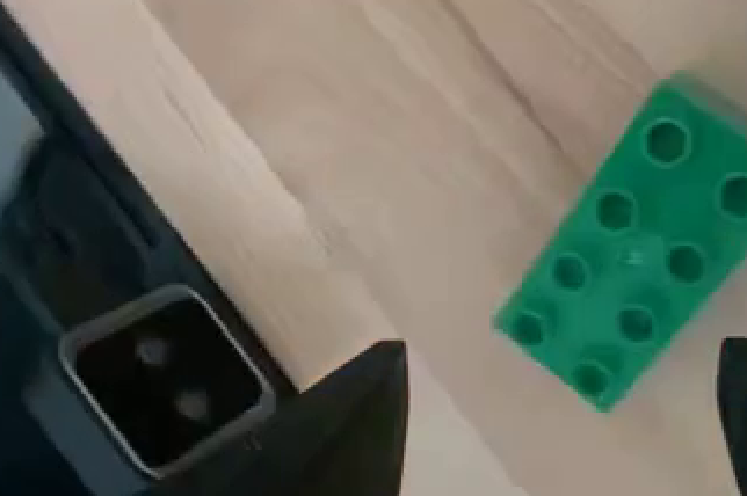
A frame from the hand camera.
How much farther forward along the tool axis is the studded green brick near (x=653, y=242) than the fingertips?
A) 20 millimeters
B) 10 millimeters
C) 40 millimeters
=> C)
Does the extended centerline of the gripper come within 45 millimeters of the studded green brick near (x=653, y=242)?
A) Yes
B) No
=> A)
